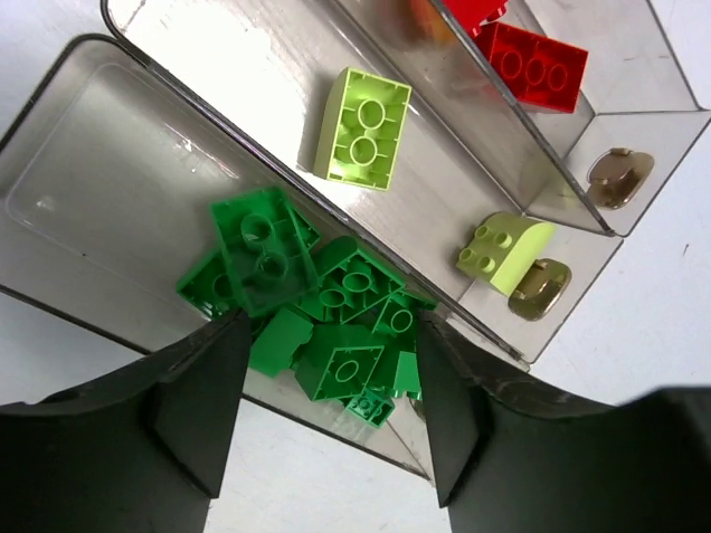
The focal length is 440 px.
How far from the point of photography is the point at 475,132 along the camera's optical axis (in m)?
0.23

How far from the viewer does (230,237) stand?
0.17 metres

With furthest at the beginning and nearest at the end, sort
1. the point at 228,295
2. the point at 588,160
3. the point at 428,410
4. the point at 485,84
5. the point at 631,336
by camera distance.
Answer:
the point at 631,336
the point at 588,160
the point at 228,295
the point at 485,84
the point at 428,410

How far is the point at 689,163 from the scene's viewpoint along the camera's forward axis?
33.4 cm

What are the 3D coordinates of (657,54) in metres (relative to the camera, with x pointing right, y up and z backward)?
(0.145, 0.102, -0.212)

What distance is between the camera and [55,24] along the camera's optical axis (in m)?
0.16

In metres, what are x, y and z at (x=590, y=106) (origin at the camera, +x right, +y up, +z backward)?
(0.147, 0.100, -0.275)

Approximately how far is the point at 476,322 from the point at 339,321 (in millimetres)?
66

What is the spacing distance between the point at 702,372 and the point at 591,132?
0.32 meters

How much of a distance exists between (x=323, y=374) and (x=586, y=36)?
0.717 ft

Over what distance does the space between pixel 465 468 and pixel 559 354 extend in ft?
0.94

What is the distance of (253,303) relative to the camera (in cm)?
17.8

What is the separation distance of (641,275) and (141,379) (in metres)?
0.38

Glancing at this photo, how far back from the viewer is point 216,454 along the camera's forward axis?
0.373 feet

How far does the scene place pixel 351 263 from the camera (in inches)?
7.77

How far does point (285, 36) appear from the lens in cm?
19.1

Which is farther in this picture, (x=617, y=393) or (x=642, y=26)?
(x=617, y=393)

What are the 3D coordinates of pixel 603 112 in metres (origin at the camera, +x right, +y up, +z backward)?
(0.154, 0.096, -0.274)

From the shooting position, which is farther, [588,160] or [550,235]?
[588,160]

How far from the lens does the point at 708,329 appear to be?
0.42m

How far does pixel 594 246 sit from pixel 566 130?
3.36 inches

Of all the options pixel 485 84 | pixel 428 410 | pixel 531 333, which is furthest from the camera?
pixel 531 333

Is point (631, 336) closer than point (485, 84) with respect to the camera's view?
No
